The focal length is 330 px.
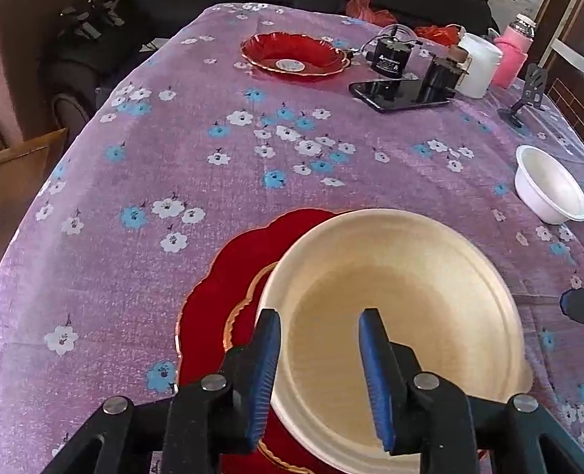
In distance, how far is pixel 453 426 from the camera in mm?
58

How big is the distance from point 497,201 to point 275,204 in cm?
26.8

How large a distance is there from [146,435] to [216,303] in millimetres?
123

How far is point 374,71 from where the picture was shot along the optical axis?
49.6 cm

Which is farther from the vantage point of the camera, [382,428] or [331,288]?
[331,288]

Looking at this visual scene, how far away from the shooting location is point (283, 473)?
0.142m

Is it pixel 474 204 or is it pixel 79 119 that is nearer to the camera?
pixel 474 204

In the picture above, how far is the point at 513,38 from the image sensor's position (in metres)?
0.504

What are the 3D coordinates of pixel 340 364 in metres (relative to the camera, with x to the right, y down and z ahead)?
(0.025, 0.069, 0.170)

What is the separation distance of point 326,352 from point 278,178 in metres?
0.184

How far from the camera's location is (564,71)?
98.9 cm

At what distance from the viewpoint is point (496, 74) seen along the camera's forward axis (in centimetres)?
57.9

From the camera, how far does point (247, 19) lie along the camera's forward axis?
570 millimetres

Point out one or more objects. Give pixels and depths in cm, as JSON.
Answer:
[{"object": "large red scalloped plate", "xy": [225, 277], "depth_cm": 19.8}, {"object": "purple floral tablecloth", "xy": [190, 169], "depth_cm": 30.2}, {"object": "pink bottle", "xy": [513, 53], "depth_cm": 52.1}, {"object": "white cup", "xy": [481, 70], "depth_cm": 46.8}, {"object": "cream plate", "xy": [407, 316], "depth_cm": 18.6}, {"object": "small red dish", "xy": [293, 53], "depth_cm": 47.9}]

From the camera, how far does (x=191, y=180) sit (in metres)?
0.292

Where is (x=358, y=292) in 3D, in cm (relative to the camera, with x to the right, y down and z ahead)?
(3.9, 3.2, 19.0)

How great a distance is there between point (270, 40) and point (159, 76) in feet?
0.636

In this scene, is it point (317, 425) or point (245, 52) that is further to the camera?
point (245, 52)
